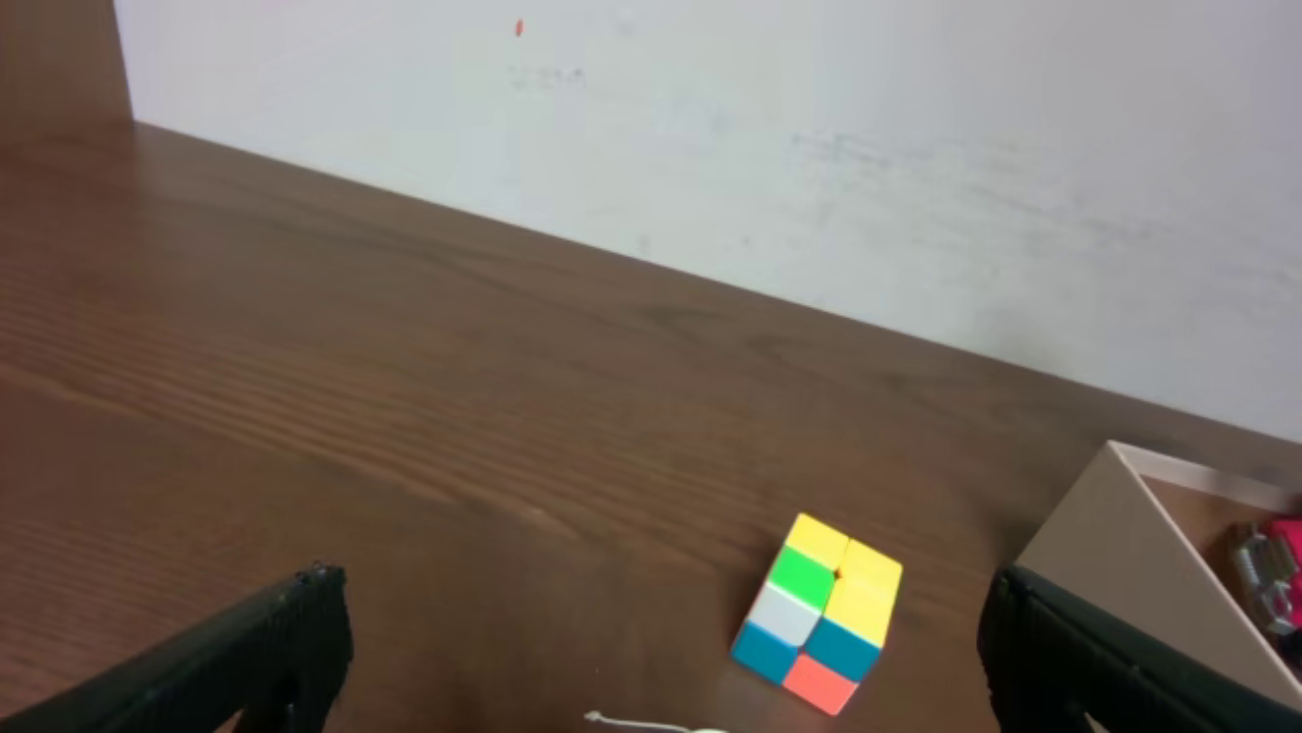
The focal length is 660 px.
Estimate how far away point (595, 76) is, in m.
0.550
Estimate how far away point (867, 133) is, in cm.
53.9
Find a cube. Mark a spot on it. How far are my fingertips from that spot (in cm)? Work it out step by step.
Where the fingertips would meet: at (649, 602), depth ≈ 9.5 cm
Cube: at (810, 638), depth ≈ 26.0 cm
Ahead = object depth − fingertip depth = 26.0 − 9.5 = 16.5 cm
Right of the fingertips ≈ 6.2 cm
Down from the fingertips ≈ 7.3 cm
Total distance = √(ahead² + right² + down²) = √(16.5² + 6.2² + 7.3²) = 19.1 cm
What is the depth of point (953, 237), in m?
0.571
